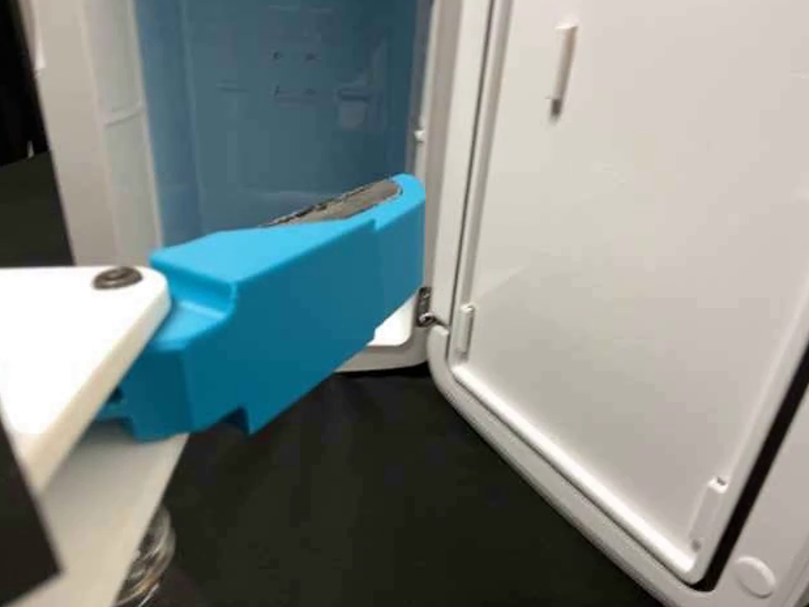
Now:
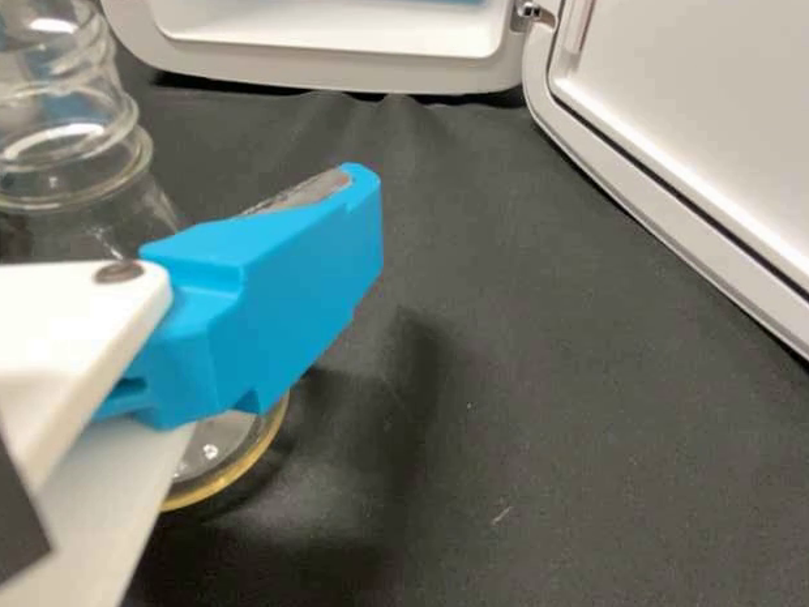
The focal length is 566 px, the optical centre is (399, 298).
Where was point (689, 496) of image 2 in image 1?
out of view
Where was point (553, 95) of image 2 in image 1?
[453, 377]
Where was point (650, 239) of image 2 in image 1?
[537, 494]
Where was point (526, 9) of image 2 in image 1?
[426, 317]
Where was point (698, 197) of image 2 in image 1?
[562, 467]
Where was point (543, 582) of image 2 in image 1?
out of view
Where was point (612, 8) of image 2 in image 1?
[484, 326]
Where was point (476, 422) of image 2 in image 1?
out of view
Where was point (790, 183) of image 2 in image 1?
[615, 463]
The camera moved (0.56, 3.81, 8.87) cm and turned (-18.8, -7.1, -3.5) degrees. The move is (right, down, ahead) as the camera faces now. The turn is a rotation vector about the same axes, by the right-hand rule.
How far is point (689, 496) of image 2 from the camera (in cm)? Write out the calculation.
Match in image 1: out of view, so can't triangulate
Depth by eye ≈ 18.9 cm
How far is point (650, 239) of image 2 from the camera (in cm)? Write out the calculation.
Match in image 1: (537, 494)
Lens distortion: small
With the camera's turn undone = (537, 494) rotated by (18.8, 7.1, 3.5) degrees = (597, 314)
Shift in y = 314 − 239 = 75 px
Pixels from centre = 314 − 298 = 16 px
Depth = (focal length × move down − pixels from centre × move ahead) ÷ shift = (566 × 3.81 − 16 × 8.87) ÷ 75 = (2156.46 − 141.92) ÷ 75 = 2014.54 ÷ 75 = 26.9 cm
